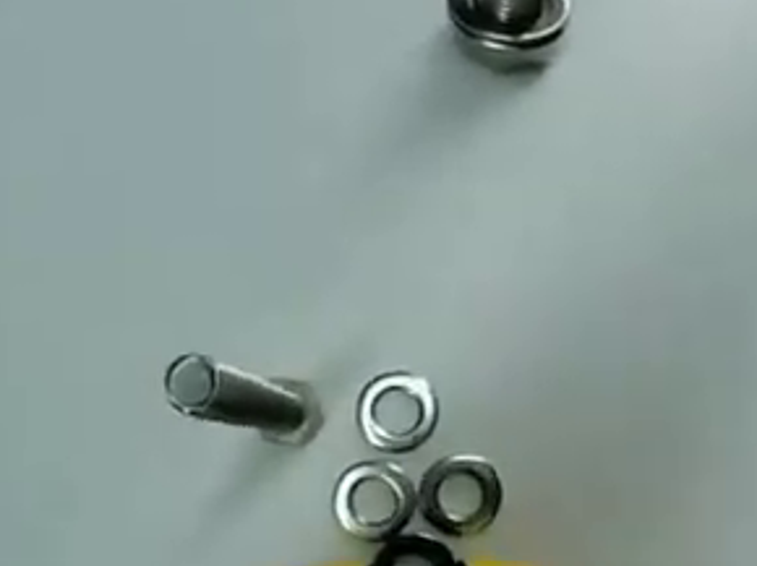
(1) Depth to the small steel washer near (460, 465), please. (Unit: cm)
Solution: 12.5 centimeters.
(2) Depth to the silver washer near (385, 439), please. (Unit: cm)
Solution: 12.7 centimeters.
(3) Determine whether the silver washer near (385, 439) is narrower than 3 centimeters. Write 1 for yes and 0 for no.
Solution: 1
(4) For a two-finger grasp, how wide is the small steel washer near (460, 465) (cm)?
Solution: 1.9 centimeters.
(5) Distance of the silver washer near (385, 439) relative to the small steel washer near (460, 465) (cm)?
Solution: 1.9 centimeters.
